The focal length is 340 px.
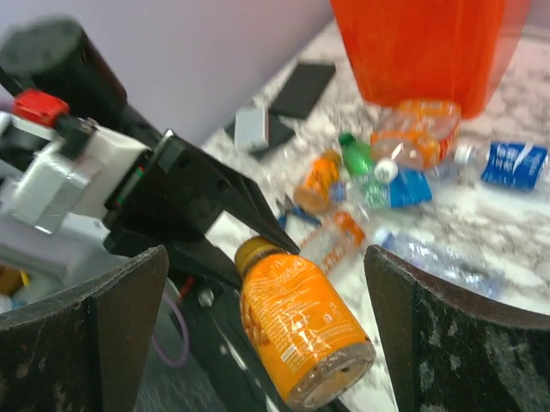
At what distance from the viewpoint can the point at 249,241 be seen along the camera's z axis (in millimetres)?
259

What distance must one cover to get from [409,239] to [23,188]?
1.611 feet

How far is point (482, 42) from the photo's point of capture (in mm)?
455

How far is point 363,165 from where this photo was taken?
22.41 inches

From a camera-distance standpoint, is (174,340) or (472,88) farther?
(174,340)

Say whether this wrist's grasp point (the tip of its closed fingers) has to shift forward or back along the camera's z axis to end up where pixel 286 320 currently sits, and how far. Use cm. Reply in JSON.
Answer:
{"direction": "forward", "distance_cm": 4.9}

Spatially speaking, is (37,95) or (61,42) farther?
(61,42)

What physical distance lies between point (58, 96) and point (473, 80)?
548 millimetres

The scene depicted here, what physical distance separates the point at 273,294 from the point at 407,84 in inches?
20.31

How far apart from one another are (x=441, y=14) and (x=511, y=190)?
0.910 ft

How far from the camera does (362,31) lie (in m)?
0.540

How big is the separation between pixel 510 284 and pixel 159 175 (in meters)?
0.470

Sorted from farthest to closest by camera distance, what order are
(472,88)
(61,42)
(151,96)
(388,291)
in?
1. (151,96)
2. (472,88)
3. (61,42)
4. (388,291)

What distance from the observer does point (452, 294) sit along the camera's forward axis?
87 millimetres

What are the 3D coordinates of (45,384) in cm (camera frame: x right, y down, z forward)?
(-5.0, 3.8, 7.2)

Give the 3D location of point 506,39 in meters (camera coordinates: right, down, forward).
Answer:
(0.350, -0.259, 0.508)

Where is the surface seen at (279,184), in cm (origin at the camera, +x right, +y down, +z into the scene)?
(0.4, -4.7, 68.1)

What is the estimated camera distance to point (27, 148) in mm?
166

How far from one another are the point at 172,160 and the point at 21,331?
0.155 m

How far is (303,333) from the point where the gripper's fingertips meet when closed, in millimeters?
69

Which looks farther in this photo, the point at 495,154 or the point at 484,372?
the point at 495,154

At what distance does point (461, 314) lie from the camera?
7.2 centimetres

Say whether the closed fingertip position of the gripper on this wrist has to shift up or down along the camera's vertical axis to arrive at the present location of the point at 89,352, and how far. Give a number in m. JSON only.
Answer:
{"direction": "down", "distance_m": 0.019}

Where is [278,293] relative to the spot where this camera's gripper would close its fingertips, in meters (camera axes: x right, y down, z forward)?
(0.006, 0.034, 0.063)

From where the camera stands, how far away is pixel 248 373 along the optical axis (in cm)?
52.4

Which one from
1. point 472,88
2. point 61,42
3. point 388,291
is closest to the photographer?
point 388,291

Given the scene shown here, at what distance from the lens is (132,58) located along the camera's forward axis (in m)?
0.675
